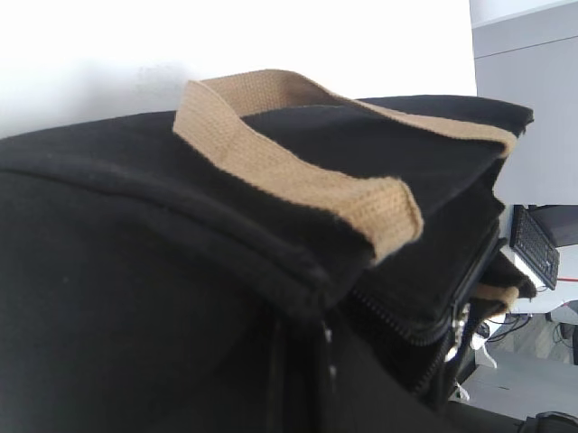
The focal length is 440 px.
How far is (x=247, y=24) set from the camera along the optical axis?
1.076 ft

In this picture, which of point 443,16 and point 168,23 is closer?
point 168,23

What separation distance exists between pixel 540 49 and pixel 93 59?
3.788ft

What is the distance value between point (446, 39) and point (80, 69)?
1.508ft

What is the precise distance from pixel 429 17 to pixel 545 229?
1250mm

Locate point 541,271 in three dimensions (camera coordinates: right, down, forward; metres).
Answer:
(0.842, 0.230, 1.507)

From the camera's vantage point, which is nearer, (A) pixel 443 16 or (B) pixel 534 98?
(A) pixel 443 16

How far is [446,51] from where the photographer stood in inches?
21.98

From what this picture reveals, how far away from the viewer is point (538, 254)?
4.837 feet

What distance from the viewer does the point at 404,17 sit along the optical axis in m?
0.490

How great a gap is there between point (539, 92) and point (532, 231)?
19.29 inches

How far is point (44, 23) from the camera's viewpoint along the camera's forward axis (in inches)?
9.08

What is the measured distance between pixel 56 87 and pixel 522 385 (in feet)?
10.392

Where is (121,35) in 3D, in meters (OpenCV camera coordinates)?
(-0.099, -0.098, 0.260)

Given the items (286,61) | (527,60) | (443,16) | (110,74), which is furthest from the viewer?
(527,60)

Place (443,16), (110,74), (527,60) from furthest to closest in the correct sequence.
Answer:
(527,60), (443,16), (110,74)

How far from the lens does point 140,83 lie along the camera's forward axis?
27.0cm

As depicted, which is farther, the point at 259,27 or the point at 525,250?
the point at 525,250

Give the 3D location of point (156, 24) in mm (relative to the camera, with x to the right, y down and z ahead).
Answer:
(-83, -111, 276)

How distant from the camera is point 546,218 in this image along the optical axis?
1515mm

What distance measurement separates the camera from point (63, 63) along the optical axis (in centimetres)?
23.8

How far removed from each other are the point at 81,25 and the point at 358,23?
0.886 feet

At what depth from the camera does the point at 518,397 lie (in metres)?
2.582
